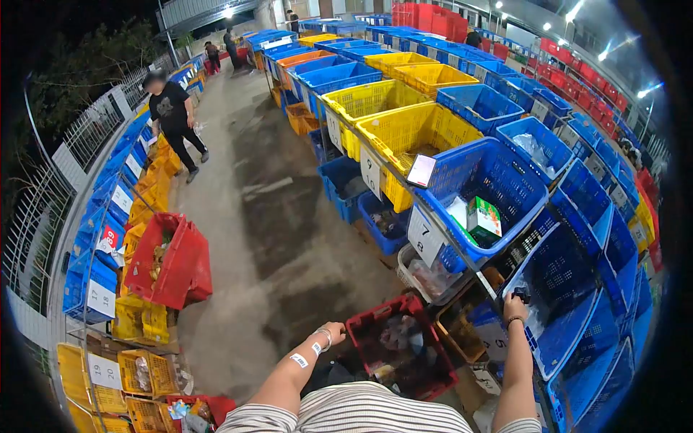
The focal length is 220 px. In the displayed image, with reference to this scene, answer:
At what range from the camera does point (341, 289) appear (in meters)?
1.447

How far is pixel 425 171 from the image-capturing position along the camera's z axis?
0.712 m

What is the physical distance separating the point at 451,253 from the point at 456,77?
1.390 meters

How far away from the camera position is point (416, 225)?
0.828m

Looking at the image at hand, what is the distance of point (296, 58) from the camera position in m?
1.900

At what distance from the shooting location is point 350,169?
1719mm

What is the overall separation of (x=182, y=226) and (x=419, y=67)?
6.508 feet

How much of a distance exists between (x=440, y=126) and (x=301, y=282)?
1360 mm

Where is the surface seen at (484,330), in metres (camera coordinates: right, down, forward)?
(0.572, 0.457, 0.635)

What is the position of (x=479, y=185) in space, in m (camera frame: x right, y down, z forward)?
(0.770, -0.150, 1.025)

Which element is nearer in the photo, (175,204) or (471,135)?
(471,135)

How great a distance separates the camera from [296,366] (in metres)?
0.363

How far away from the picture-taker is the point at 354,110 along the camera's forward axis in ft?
4.465

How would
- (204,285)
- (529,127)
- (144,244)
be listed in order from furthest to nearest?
(204,285), (144,244), (529,127)

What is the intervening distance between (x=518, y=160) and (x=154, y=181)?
127.70 inches

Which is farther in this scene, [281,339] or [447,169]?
[281,339]

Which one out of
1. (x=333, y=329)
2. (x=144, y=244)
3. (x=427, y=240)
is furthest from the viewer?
(x=144, y=244)

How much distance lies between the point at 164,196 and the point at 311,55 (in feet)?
7.388

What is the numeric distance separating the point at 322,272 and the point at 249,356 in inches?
31.95

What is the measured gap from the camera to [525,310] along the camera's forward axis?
421mm

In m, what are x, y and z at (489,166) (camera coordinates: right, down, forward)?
(0.784, -0.242, 0.932)

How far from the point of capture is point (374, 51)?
1.830 metres

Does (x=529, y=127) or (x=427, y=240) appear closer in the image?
(x=427, y=240)
